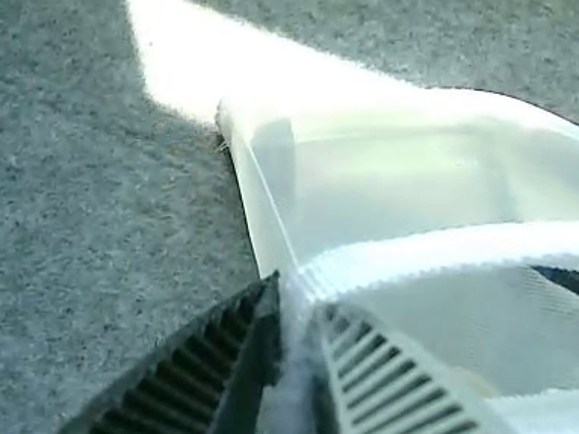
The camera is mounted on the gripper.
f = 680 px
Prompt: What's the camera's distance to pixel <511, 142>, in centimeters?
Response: 30 cm

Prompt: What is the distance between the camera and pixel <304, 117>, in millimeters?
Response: 305 mm

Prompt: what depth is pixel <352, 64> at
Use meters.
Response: 0.32 m

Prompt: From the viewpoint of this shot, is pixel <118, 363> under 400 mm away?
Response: yes

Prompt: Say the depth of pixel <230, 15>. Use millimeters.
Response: 326 mm

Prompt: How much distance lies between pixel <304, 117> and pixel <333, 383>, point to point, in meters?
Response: 0.21 m

